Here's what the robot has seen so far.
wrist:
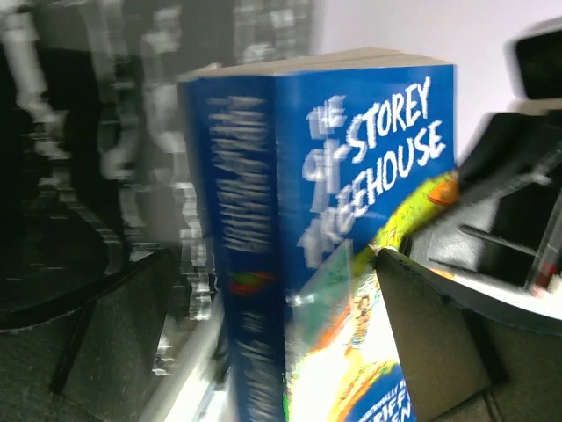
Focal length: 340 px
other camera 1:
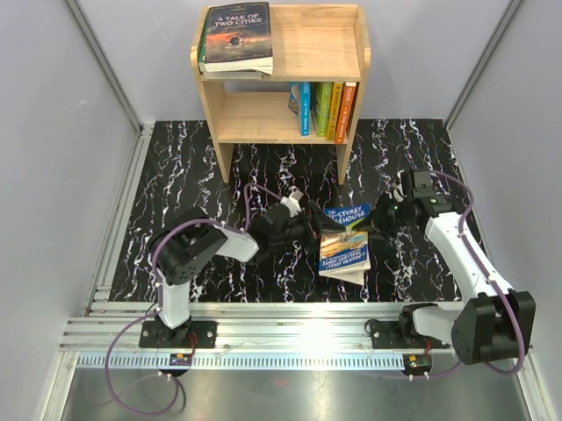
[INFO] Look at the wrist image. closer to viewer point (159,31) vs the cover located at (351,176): the cover located at (351,176)
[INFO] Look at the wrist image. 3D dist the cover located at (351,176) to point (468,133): 50.7 centimeters
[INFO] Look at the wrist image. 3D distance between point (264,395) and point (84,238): 10.7 centimeters
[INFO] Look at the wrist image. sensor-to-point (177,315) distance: 26.5 centimeters
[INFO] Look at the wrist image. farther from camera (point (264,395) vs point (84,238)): point (84,238)
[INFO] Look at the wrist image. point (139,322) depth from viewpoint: 11.2 centimeters
